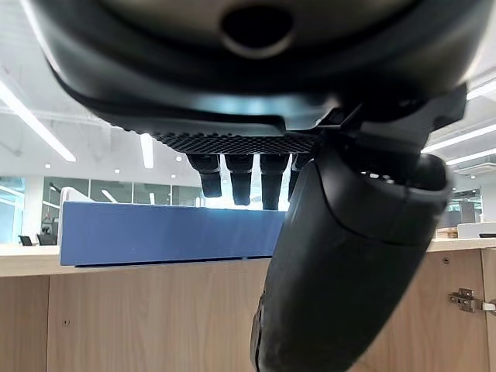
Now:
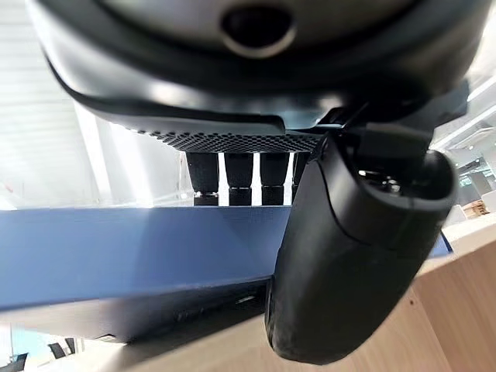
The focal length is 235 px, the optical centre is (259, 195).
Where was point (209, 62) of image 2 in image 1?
on the gripper
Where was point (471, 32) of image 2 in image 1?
on the gripper
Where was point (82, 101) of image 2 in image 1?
on the gripper
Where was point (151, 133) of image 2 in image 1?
on the gripper
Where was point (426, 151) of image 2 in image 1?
on the gripper
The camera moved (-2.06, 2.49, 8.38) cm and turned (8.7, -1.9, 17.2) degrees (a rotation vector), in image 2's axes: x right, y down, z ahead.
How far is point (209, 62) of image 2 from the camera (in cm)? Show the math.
Match in image 1: it moves with the camera, so can't triangulate
Depth by eye: about 5.0 cm
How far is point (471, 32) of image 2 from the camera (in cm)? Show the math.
Match in image 1: it moves with the camera, so can't triangulate
Depth by eye: about 4.6 cm
